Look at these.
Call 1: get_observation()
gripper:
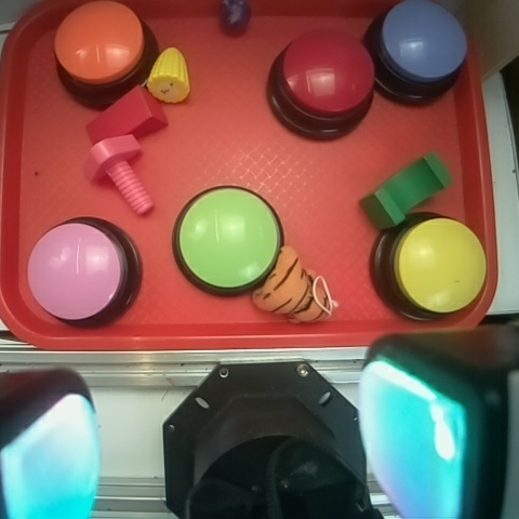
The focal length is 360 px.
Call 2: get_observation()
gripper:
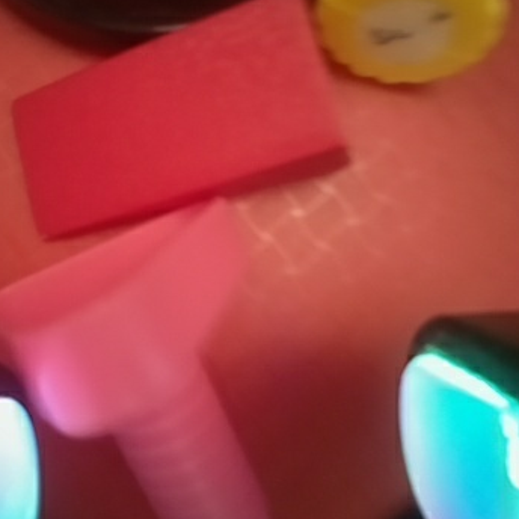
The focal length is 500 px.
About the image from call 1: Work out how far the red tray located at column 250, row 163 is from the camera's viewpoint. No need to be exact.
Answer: It's about 30 cm away.
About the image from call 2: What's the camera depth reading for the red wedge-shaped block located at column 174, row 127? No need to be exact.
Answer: Looks like 9 cm.
